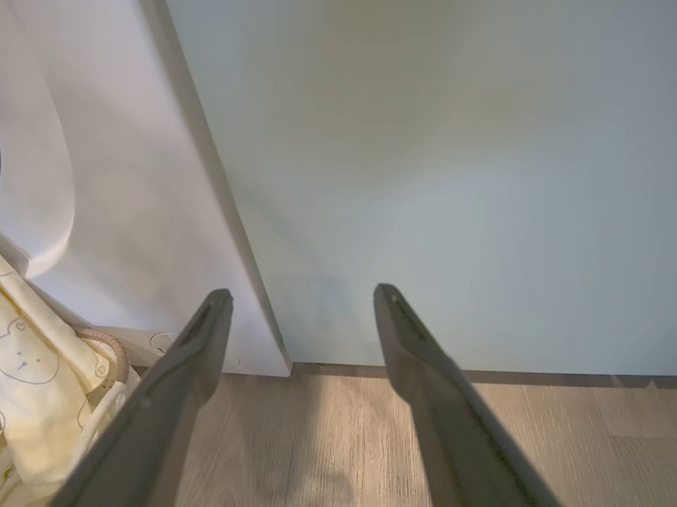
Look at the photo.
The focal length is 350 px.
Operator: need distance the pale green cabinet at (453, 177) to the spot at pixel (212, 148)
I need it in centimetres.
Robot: 14.0 cm
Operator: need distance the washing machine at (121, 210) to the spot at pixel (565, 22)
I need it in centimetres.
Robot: 27.1 cm
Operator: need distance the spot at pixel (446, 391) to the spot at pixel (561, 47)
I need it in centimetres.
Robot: 15.8 cm
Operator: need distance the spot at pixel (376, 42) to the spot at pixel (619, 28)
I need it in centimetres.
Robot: 9.9 cm
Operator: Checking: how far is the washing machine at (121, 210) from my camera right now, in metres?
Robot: 0.232 m
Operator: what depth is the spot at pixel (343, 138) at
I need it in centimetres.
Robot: 18.6 cm
